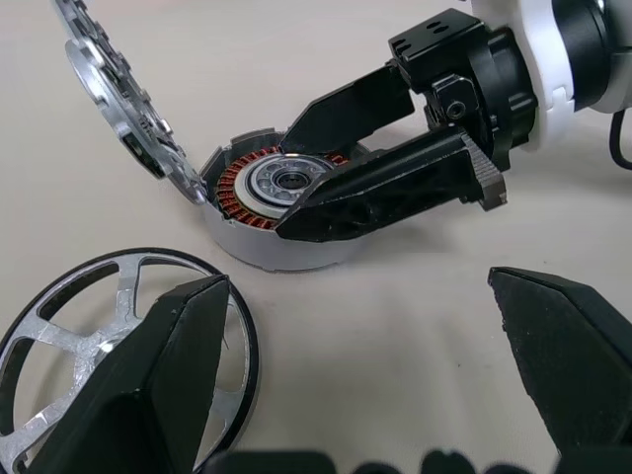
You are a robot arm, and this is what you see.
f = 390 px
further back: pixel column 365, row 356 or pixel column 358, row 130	pixel column 358, row 130
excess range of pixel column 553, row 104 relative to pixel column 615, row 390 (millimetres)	73
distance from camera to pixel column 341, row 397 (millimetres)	141
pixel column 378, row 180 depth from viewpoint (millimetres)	132
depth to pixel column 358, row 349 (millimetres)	155
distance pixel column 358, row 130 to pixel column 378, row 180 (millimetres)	73
